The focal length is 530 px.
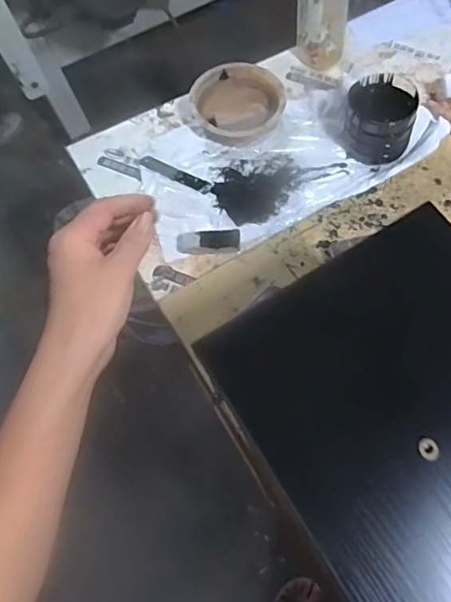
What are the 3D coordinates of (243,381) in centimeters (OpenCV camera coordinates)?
(2.6, 9.7, 64.8)

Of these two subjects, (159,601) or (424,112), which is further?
(159,601)

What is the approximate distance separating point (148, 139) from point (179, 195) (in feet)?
0.343

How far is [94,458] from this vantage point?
1245mm

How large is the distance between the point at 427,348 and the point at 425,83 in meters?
0.438

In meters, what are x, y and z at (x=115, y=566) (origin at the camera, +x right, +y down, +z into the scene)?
(-0.227, 0.573, 1.215)

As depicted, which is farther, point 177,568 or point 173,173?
point 177,568

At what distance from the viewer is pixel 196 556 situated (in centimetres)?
122.9

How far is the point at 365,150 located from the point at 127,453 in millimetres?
893

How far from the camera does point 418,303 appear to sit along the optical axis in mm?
569

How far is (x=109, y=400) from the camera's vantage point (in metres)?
1.241

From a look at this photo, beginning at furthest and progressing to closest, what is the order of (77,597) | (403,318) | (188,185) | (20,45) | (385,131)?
(77,597) → (20,45) → (188,185) → (385,131) → (403,318)

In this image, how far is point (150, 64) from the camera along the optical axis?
6.579 feet

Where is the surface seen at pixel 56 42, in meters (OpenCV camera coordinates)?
(-0.470, -0.738, 1.553)

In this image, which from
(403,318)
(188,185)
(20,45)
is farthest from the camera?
(20,45)

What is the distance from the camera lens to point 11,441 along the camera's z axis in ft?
1.196

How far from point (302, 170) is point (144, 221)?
1.142 feet

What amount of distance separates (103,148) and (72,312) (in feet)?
1.448

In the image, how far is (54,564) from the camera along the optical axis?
1.199 meters

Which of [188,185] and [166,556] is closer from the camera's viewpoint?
[188,185]

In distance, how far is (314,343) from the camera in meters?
0.629

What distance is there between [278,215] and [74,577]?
95.3 centimetres

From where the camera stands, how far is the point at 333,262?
618mm
